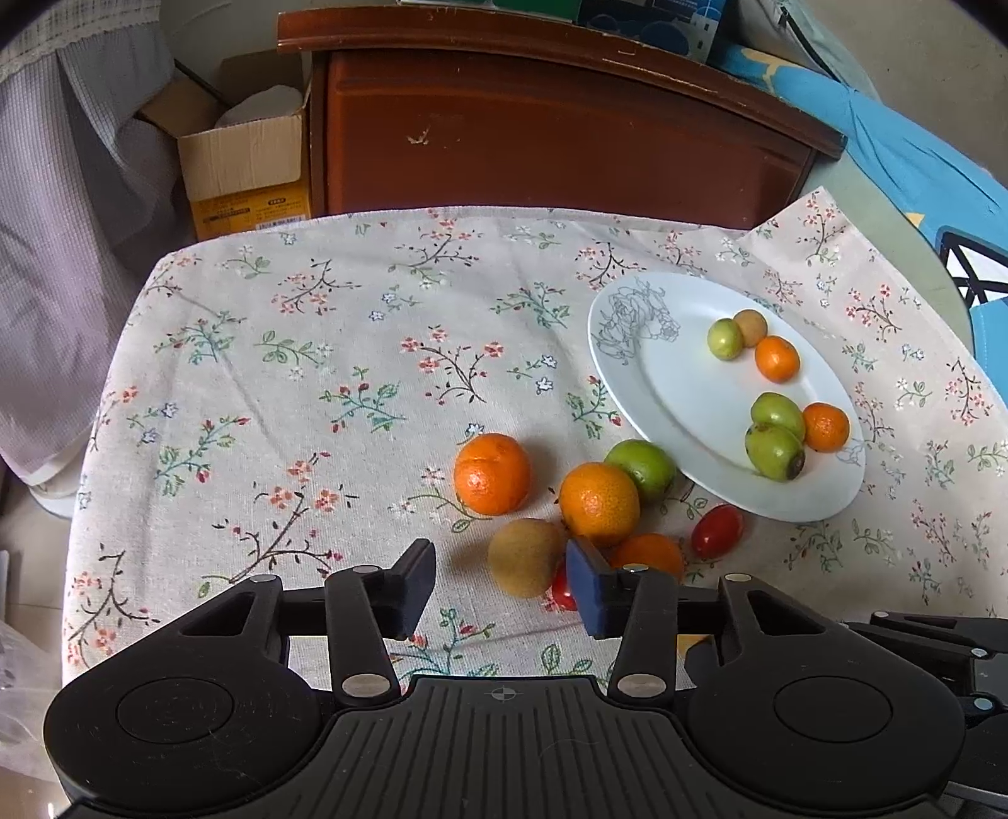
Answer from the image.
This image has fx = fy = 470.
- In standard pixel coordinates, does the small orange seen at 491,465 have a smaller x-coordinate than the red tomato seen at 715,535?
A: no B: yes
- B
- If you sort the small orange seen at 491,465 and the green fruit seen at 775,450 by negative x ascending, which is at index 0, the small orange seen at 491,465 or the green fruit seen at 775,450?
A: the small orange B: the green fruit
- B
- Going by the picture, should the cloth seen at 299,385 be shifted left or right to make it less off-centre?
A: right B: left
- A
